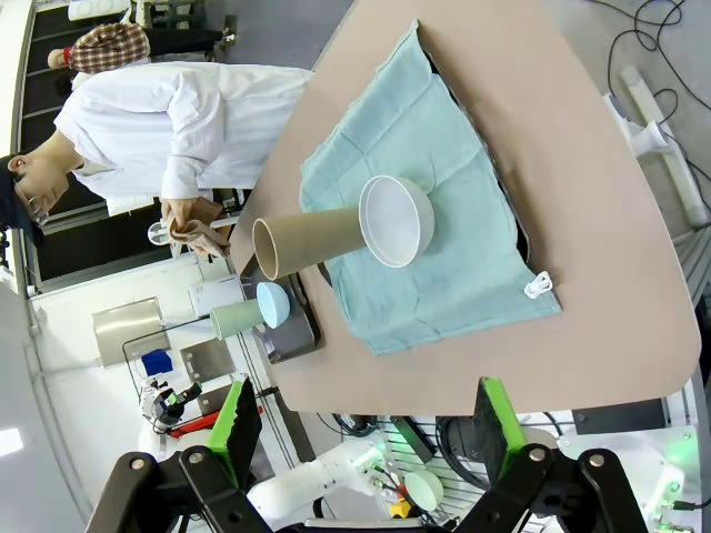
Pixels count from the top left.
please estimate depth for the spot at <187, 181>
roughly 801 mm
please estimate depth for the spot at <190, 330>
roughly 4191 mm
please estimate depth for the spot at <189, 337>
roughly 4180 mm
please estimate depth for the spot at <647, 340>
roughly 309 mm
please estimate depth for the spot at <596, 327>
roughly 362 mm
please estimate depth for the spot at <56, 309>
roughly 3612 mm
